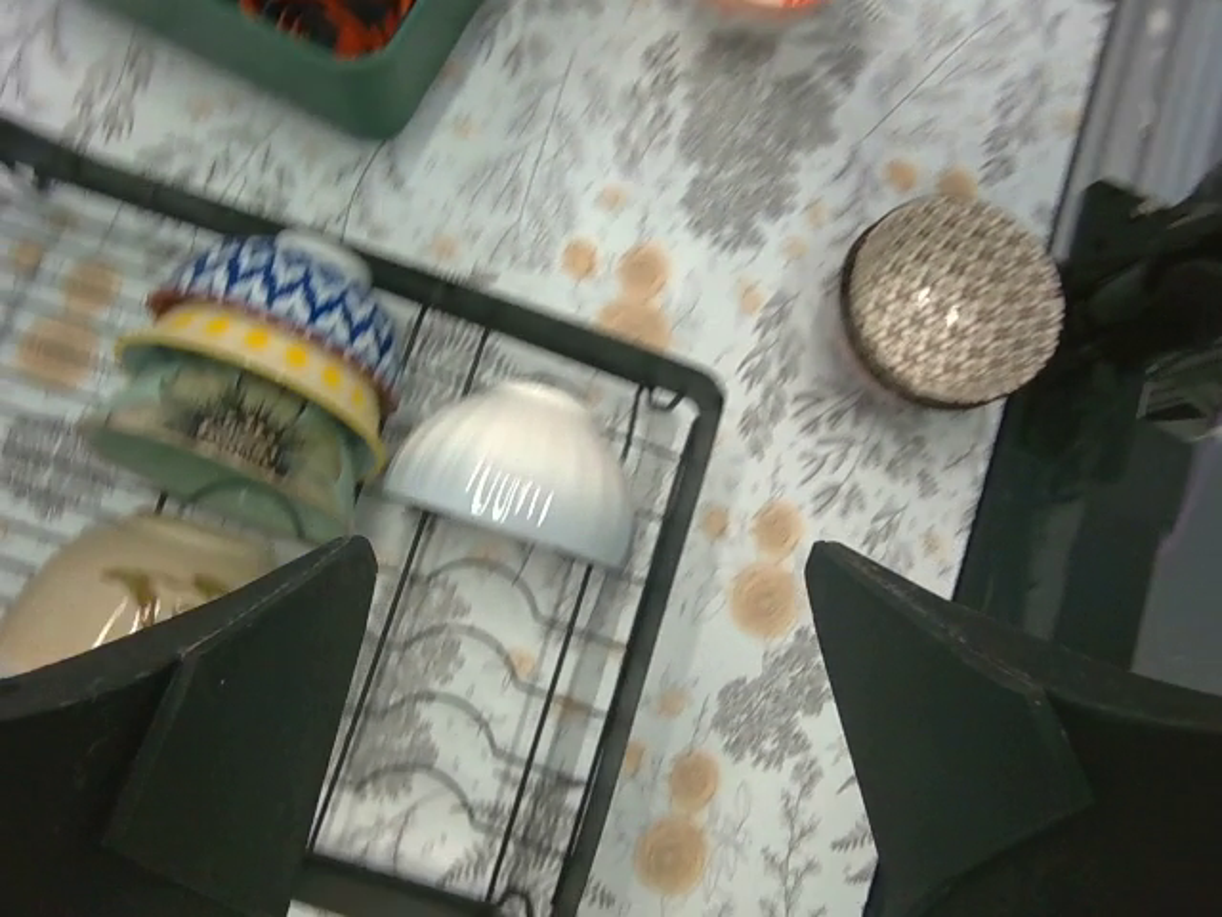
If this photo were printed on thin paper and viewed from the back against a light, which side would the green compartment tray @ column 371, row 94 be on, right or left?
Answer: right
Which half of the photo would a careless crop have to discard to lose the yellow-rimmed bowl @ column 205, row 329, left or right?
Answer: left
